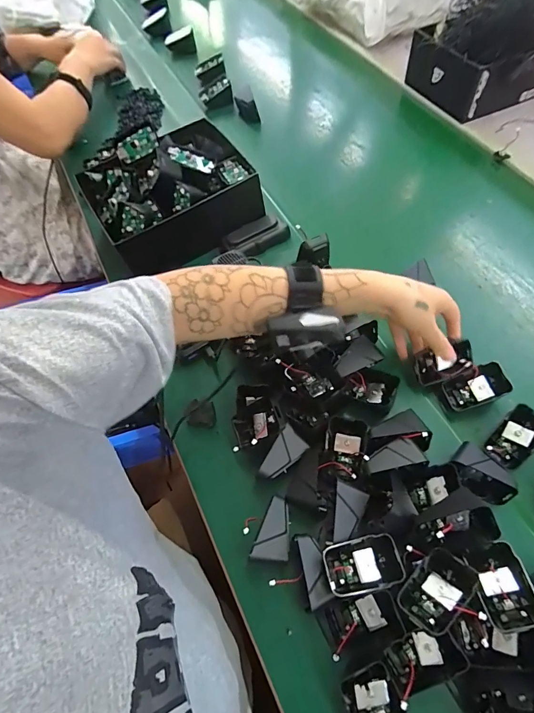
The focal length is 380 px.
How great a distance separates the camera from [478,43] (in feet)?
2.333

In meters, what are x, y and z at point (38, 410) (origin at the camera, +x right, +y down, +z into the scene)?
(-0.137, 0.034, 0.238)

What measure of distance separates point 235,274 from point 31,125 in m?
0.609

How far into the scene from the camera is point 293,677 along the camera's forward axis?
32.9 centimetres

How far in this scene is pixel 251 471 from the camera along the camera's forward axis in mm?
429

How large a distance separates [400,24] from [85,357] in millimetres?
1094

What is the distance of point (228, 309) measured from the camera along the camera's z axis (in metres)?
0.354

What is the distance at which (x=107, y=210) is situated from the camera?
1.949 feet

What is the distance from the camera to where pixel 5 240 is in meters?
0.873

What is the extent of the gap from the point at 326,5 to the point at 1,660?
1294 millimetres

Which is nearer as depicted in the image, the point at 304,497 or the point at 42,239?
the point at 304,497

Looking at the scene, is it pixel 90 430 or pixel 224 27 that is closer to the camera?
pixel 90 430

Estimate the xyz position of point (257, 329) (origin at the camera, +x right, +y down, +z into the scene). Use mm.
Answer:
(-8, -26, 384)

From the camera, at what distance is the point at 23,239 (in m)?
0.884

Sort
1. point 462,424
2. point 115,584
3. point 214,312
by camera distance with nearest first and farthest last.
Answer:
point 115,584
point 214,312
point 462,424

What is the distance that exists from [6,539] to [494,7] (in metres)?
1.018

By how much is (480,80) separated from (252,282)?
2.197ft

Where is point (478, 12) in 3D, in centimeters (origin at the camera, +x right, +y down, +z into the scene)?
(37.6, -60.2, 68.6)

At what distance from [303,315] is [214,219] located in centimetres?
29.5

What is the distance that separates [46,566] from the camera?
8.18 inches

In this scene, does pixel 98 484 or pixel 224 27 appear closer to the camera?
pixel 98 484

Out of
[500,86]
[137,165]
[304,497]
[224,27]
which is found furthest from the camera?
[224,27]

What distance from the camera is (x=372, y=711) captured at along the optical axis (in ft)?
0.987
